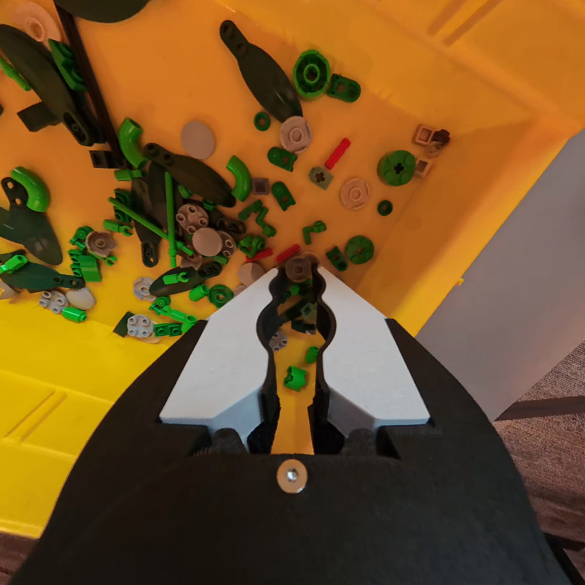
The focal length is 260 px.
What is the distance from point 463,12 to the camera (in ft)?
0.210

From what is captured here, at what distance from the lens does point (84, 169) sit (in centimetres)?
13.8

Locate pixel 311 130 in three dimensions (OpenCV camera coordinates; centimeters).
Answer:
(1.0, -7.8, 12.8)

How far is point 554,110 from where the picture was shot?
0.261ft

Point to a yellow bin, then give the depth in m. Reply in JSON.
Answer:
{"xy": [428, 63], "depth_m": 0.086}

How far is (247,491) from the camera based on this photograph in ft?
0.159

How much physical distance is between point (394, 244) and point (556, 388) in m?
1.512

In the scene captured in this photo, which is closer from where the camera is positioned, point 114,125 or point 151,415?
point 151,415

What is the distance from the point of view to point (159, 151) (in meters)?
0.131

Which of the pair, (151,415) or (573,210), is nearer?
(151,415)

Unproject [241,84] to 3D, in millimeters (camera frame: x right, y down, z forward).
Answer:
(-23, -94, 121)

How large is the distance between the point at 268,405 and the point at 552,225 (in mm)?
183

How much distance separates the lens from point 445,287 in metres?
0.110

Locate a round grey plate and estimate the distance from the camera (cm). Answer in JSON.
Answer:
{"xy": [298, 268], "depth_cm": 14.7}

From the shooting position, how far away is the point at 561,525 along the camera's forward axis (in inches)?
60.70

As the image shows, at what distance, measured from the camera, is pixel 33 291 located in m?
0.163

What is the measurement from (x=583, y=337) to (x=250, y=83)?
25.7 cm

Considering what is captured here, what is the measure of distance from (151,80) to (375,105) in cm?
10.3

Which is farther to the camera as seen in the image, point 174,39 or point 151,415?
point 174,39

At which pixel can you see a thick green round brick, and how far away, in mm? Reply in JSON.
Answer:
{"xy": [396, 168], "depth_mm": 127}
